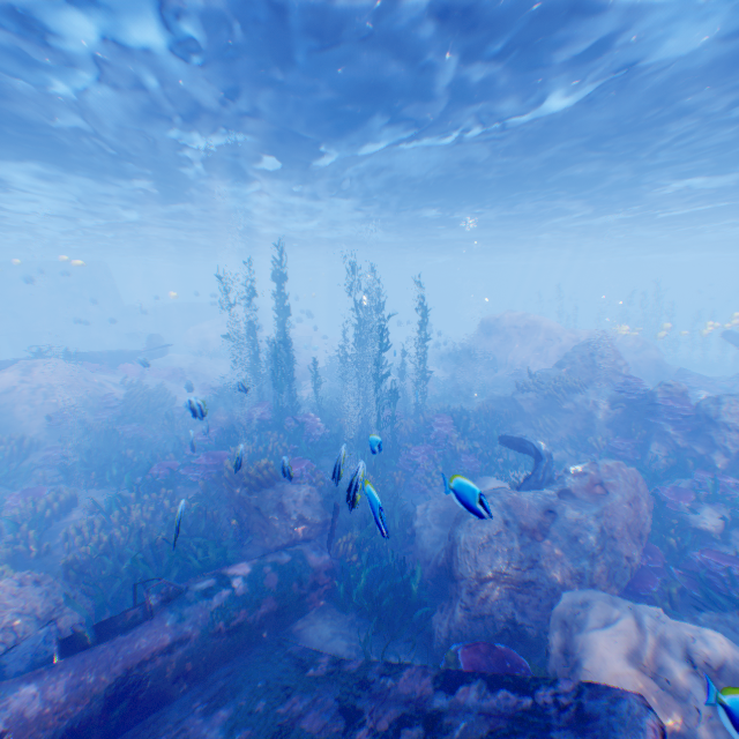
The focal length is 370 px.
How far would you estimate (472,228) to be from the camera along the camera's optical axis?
32.3 m

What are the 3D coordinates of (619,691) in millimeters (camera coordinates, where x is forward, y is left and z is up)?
(3480, -2355, -3029)

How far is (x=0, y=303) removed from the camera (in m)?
36.4

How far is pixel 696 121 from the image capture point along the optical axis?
13648 millimetres

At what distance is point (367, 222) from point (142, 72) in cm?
2049

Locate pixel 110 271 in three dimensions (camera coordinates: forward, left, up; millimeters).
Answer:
(40969, 28742, 10818)

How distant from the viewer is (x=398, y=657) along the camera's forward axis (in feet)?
21.0

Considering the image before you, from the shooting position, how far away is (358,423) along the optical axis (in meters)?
18.4

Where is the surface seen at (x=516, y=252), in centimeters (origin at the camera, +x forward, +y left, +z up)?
(4775, -1903, 1515)

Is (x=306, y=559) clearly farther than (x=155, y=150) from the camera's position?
No

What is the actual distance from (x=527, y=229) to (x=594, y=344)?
20.4 meters

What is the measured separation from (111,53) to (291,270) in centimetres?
6161

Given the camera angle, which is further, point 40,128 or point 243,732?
point 40,128

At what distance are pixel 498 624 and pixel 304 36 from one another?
536 inches

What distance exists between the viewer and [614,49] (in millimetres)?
9695

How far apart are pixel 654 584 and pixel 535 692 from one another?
6.36 meters

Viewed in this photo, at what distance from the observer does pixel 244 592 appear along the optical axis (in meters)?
6.60

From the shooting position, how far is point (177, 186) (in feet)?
66.9

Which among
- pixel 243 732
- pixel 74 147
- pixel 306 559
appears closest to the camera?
pixel 243 732

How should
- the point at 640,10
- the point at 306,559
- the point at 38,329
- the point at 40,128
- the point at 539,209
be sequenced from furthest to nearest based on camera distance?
the point at 38,329
the point at 539,209
the point at 40,128
the point at 640,10
the point at 306,559

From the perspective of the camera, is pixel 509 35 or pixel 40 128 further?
pixel 40 128

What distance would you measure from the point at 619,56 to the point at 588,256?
50479 mm

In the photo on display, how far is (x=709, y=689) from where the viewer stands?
2309mm
